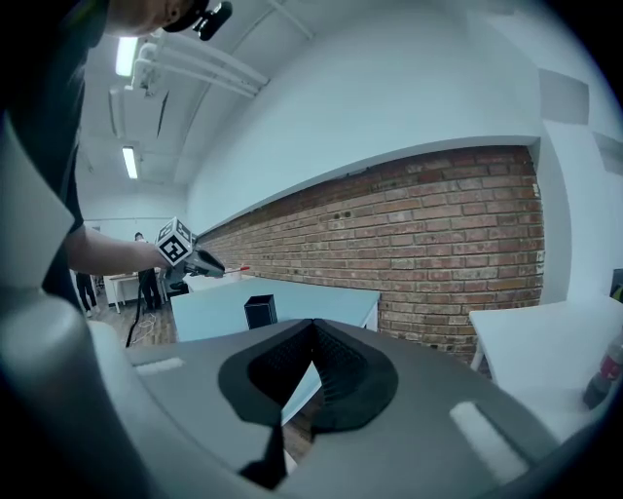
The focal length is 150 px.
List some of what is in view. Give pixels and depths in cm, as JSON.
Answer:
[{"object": "blue table", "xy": [320, 300], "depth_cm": 71.7}, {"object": "holder", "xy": [258, 310], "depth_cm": 44.4}, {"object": "brick wall", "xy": [439, 234], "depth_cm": 55.0}]

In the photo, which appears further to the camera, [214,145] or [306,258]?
[214,145]

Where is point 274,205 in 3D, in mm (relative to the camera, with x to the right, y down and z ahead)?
(-327, -371, 1181)

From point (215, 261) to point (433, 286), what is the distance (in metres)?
0.883

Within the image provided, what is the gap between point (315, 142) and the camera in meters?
0.747

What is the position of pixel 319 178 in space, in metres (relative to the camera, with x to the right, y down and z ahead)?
(0.032, -0.408, 0.802)

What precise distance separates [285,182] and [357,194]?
1.548 ft

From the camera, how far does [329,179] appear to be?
2.831 feet

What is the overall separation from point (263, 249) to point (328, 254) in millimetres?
692

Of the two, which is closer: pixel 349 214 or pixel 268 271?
pixel 349 214

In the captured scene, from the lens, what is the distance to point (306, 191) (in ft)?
3.206

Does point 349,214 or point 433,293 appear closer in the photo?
point 433,293

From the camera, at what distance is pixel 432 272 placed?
1.894 ft

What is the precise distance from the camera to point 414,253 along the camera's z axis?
0.627 m

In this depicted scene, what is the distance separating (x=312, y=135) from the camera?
2.465ft

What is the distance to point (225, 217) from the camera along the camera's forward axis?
1536 millimetres

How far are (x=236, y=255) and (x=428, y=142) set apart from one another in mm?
1970

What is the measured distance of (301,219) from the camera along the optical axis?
1.022 meters
